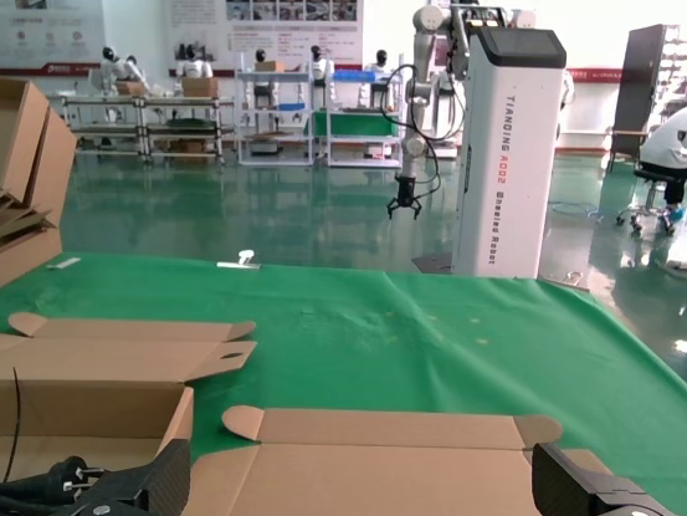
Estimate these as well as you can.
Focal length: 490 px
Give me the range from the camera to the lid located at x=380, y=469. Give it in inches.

Close to 15.7 in.

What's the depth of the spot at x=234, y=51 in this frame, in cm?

The spot at x=234, y=51 sits about 585.9 cm away.

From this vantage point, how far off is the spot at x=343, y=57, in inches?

227.8 in.

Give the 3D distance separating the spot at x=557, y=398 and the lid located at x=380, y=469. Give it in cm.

I get 22.1 cm.

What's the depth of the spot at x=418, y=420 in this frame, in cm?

I'd estimate 46.2 cm.

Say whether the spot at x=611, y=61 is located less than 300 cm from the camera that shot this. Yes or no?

No

